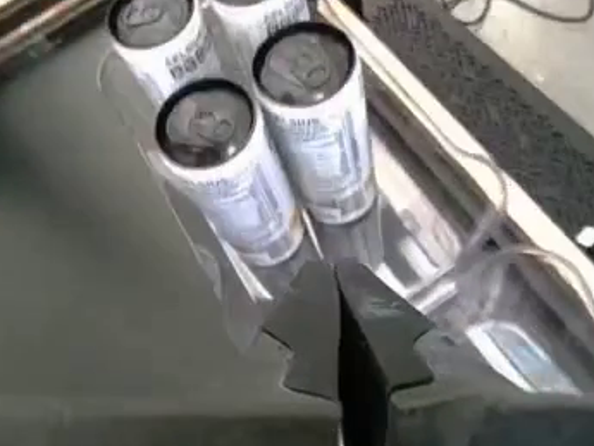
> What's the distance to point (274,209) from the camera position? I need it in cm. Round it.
34 centimeters or so.
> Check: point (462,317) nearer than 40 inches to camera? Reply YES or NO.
YES
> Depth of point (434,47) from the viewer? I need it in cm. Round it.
Close to 80 centimeters.
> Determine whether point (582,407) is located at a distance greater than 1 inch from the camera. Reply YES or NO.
YES
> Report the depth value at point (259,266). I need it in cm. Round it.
42 centimeters, roughly.
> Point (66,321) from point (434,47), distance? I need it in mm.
Looks like 620 millimeters.
